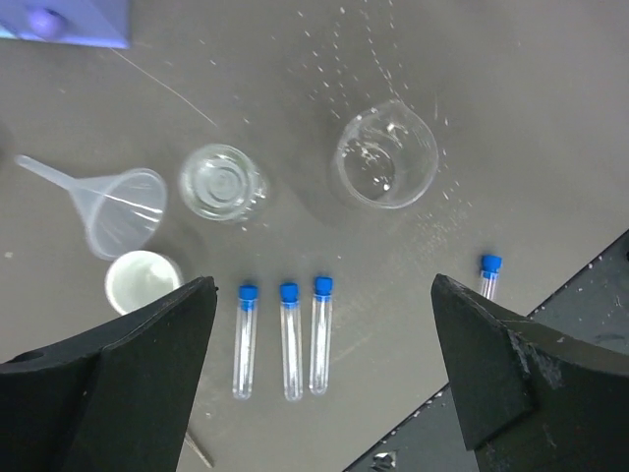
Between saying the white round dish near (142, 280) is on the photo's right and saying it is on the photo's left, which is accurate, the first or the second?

the second

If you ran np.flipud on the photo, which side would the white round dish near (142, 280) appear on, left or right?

left

